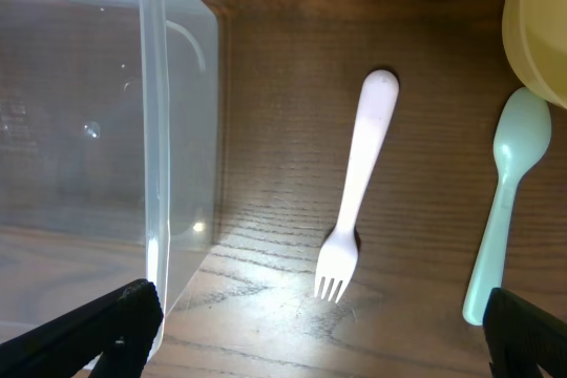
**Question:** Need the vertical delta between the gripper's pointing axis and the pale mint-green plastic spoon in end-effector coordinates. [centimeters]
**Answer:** up: 1.3 cm

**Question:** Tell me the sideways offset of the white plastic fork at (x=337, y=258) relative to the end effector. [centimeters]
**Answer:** right: 1.3 cm

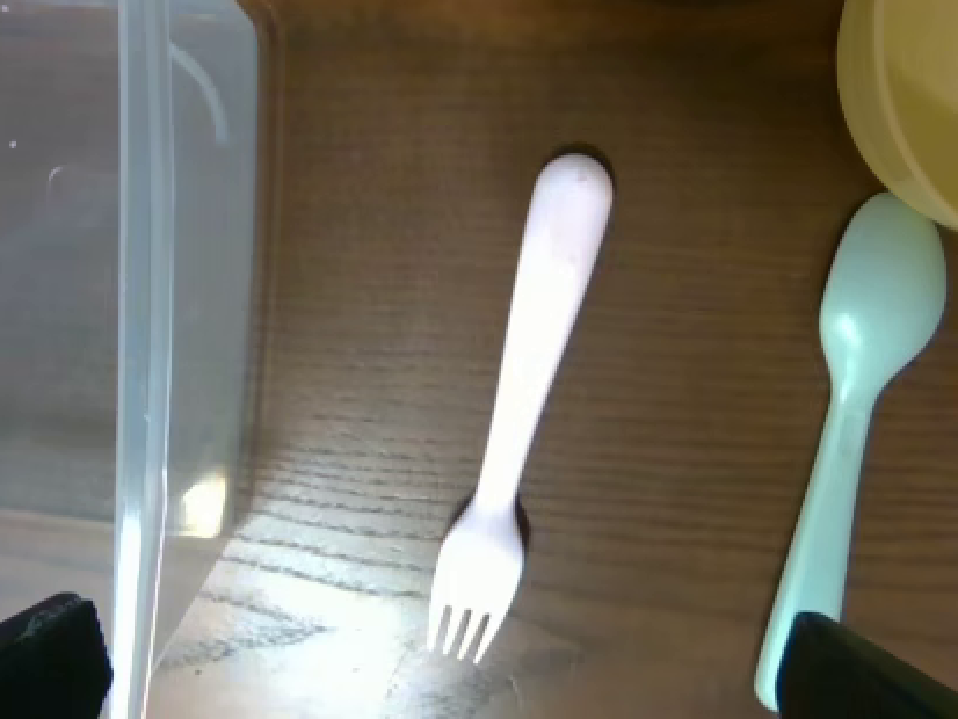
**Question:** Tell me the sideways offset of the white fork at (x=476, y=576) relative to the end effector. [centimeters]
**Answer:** right: 1.3 cm

